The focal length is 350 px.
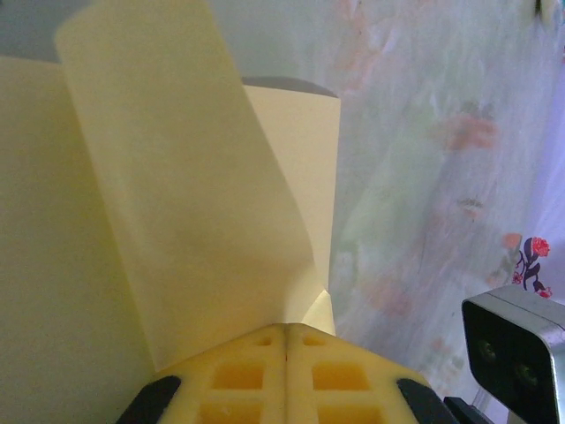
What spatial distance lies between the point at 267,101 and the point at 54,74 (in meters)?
0.040

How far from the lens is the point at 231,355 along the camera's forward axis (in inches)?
2.86

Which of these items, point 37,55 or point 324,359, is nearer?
point 37,55

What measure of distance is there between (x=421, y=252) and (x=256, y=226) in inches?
4.98

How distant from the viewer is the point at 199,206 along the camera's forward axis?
2.57 inches

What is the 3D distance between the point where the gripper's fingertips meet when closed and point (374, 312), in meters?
0.064

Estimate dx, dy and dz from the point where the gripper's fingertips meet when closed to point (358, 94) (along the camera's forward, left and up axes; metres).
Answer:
(0.010, -0.022, 0.066)

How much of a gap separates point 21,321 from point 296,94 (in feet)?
0.225

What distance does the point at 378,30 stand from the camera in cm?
10.6

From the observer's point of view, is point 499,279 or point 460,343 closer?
point 460,343

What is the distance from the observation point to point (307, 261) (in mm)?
95

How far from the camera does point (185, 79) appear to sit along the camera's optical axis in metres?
0.058

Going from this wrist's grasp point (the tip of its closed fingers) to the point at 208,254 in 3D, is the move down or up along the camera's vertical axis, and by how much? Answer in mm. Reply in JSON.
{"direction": "up", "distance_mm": 21}

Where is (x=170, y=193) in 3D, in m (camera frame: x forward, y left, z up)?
(0.060, 0.019, 0.003)

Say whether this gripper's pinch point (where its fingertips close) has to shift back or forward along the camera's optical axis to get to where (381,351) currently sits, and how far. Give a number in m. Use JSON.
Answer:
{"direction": "forward", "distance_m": 0.067}

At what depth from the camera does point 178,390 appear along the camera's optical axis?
60 mm

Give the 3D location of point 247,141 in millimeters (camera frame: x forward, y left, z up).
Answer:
(71, 7, 14)

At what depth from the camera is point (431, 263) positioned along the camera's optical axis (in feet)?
0.634

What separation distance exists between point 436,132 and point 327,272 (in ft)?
0.313

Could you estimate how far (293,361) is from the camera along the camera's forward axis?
0.229 ft

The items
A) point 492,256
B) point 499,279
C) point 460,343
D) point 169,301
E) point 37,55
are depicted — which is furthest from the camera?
point 499,279

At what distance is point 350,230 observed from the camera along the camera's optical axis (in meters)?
0.117

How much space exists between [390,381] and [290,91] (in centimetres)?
6.5

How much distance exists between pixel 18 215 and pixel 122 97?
2.2cm

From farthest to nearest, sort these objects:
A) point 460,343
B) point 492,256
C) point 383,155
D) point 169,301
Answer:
point 492,256
point 460,343
point 383,155
point 169,301

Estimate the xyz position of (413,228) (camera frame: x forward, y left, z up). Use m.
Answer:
(0.162, -0.061, -0.008)

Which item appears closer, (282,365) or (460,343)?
(282,365)
